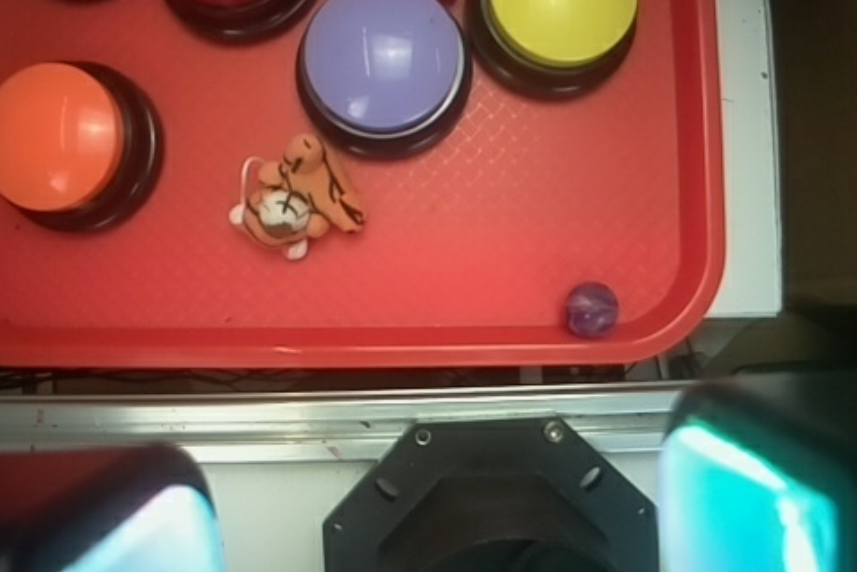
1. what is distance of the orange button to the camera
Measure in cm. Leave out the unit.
25.8
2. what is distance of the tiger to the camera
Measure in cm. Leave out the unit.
26.5
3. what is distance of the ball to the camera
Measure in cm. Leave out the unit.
27.9
